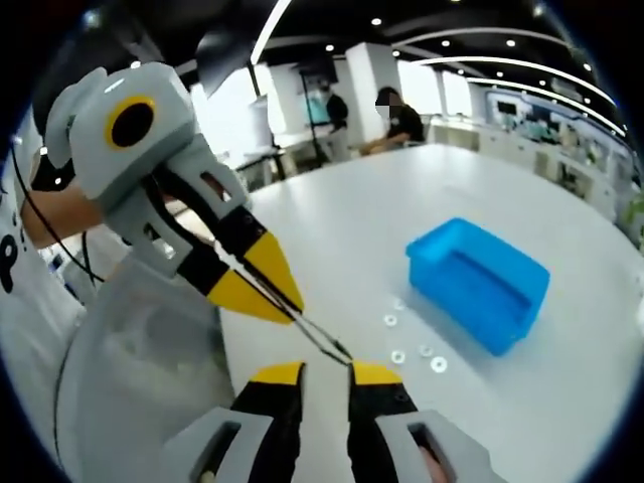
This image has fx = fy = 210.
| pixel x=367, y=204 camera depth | 18 in. |
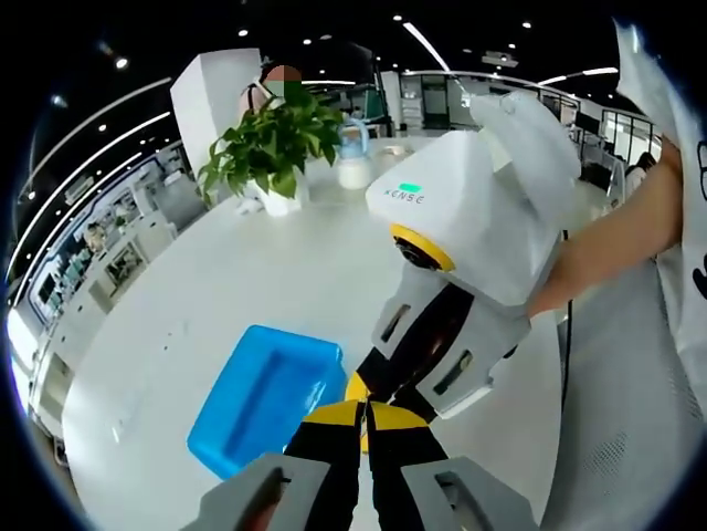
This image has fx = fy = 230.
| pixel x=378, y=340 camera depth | 6 in. |
